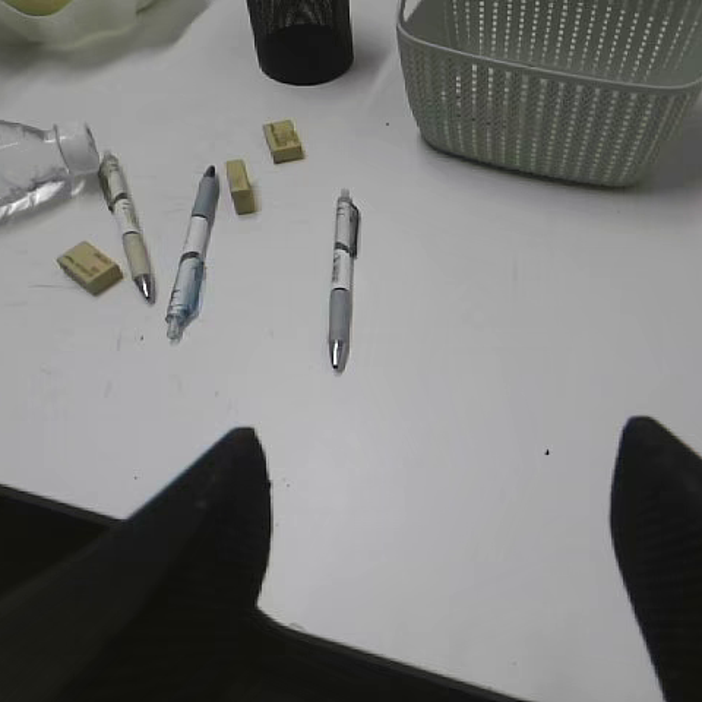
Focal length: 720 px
Measuring the gap starting at the pen at (x=187, y=288) and ending at the gripper, which direction would the ruler point, from the camera's view, left or right?
right
Which way should the small olive-tan eraser at (x=84, y=262) slide to reach the nearer side edge of the photo, left or right?
left
If you stood in front of the camera facing into its lens, which hand would be on the side of the pen at (x=187, y=288): right or left?
right
